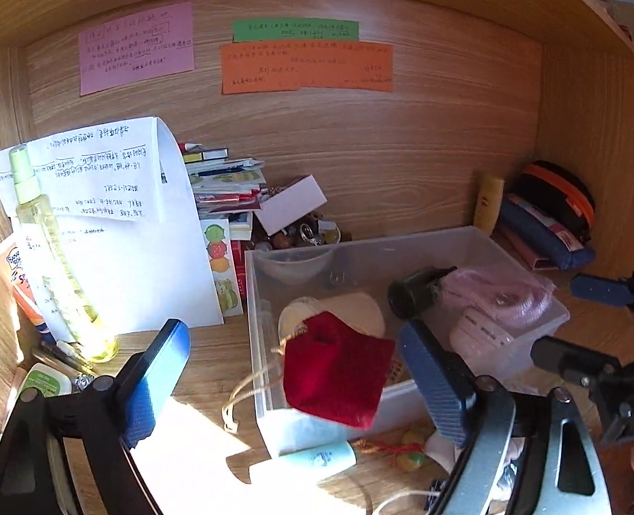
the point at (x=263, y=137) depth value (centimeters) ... 32
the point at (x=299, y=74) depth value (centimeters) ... 29
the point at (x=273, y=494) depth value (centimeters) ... 15
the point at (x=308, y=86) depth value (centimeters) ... 30
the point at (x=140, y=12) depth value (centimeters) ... 19
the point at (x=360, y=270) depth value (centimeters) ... 30
